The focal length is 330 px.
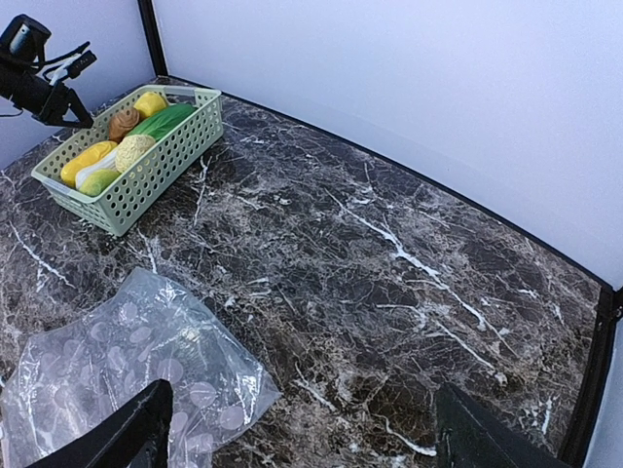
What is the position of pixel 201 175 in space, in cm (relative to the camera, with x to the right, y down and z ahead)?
(-15.7, -9.3, 50.0)

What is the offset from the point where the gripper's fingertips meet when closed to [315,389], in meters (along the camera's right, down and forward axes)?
(0.012, 0.093, 0.196)

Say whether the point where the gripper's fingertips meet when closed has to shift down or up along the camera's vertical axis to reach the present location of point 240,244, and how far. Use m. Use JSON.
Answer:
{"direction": "up", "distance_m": 0.040}

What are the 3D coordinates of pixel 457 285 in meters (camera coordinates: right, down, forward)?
(0.180, 0.059, 0.358)

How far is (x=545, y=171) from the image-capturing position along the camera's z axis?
36.0 centimetres

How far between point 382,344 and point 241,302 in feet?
0.508

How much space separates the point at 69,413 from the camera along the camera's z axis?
0.848 feet

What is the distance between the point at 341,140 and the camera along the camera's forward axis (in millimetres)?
552

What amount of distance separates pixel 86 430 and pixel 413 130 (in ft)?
1.894

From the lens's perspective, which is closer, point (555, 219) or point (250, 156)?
point (555, 219)

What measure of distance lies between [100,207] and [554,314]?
1.896 ft

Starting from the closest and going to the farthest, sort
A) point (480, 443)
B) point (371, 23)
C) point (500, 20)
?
point (480, 443)
point (500, 20)
point (371, 23)

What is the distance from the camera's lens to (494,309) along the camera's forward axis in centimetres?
33.4

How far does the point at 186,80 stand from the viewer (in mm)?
780

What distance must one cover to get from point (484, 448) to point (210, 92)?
1.895 feet

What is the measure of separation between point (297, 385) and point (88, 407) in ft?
0.735

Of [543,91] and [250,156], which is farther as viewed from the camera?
[250,156]

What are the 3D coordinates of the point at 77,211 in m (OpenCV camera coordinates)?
(-0.351, -0.037, 0.439)

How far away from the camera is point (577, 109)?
285mm

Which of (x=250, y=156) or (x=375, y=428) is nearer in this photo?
(x=375, y=428)

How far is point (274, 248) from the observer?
402 millimetres

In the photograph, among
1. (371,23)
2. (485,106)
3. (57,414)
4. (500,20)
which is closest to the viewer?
(57,414)

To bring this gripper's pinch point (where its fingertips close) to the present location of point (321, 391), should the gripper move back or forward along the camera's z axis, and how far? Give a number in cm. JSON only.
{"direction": "forward", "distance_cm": 19.5}

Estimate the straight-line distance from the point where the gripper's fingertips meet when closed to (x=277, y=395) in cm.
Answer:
21.0

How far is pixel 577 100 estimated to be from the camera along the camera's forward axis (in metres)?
0.279

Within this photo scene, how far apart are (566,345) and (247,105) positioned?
0.681m

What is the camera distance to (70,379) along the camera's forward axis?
0.933ft
